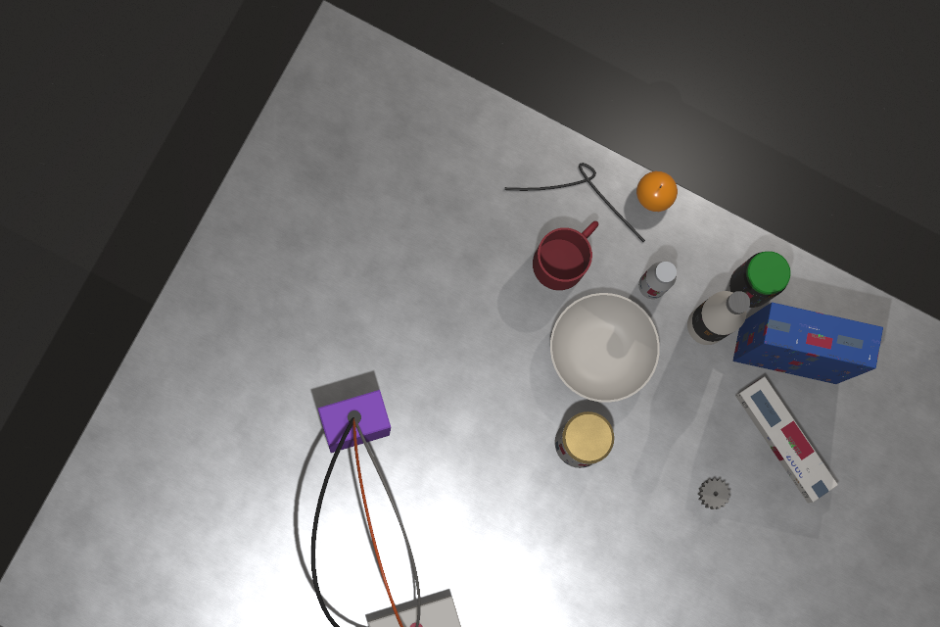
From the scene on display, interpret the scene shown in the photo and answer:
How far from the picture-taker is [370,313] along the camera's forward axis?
8.678ft

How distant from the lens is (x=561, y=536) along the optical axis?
2615 mm

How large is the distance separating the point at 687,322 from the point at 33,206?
1.39 metres

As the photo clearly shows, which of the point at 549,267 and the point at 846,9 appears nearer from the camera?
the point at 549,267

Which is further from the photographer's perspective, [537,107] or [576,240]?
[537,107]

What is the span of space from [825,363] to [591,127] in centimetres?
110.7

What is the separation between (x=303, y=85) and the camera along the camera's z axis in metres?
2.69

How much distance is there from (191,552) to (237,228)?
47.9 centimetres

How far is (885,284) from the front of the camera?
3.49m

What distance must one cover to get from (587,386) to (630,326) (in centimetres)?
11.0

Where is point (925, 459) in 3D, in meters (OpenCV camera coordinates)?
(0.679, 0.218, 2.664)

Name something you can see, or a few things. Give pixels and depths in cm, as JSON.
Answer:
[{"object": "jar", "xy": [761, 277], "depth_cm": 256.1}, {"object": "bottle", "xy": [718, 316], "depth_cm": 250.7}]

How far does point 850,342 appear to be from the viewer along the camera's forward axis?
246.7 centimetres

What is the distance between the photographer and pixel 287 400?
2.62 metres

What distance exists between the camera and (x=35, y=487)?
333.5cm

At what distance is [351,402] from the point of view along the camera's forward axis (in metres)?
2.47

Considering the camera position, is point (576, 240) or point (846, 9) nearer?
point (576, 240)

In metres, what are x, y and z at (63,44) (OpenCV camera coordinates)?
(-0.787, -0.520, 3.459)
